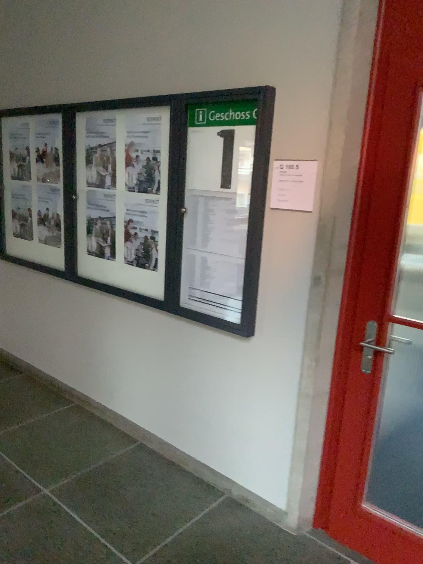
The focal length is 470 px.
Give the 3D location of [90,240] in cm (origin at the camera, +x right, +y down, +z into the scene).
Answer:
(-78, -23, 302)

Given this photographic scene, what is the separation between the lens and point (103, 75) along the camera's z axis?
2.74m

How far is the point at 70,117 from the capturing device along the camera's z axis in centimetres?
298

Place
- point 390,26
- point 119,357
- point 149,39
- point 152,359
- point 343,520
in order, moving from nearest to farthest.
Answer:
1. point 390,26
2. point 343,520
3. point 149,39
4. point 152,359
5. point 119,357

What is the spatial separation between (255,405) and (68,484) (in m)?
1.06

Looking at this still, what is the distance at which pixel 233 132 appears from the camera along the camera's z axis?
7.17 ft

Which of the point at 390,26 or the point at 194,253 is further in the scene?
the point at 194,253

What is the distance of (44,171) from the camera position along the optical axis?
10.7 ft

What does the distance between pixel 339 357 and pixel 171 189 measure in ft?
3.95

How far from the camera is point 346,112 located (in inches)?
72.7

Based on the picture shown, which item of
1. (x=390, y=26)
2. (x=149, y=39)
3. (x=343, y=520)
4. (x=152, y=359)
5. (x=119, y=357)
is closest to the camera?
(x=390, y=26)

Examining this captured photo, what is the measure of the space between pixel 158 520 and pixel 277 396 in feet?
2.69

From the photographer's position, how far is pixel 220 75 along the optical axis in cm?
219

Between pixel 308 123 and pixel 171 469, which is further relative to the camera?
pixel 171 469

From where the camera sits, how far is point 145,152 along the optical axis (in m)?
2.59

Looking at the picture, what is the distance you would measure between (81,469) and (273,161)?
1.91 metres

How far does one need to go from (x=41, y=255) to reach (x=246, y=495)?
2181 mm

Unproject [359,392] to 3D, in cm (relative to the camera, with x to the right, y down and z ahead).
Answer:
(64, 50, 201)

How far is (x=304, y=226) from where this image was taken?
6.66 feet

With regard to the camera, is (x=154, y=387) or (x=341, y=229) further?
(x=154, y=387)

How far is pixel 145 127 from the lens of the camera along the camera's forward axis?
101 inches

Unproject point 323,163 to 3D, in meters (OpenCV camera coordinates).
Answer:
(0.46, -0.46, 1.90)

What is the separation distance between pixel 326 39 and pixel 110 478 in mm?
2334
